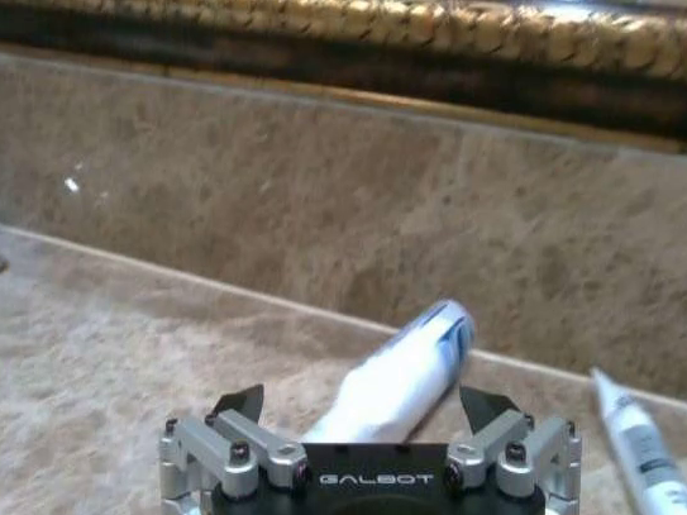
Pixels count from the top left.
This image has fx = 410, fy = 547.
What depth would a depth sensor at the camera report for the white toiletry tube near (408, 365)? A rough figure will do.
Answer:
236 millimetres
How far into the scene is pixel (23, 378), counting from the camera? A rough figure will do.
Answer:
252 millimetres
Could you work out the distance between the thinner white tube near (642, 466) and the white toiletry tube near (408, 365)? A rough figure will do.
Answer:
128 millimetres
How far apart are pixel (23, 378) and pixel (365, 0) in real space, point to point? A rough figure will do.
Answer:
275 millimetres
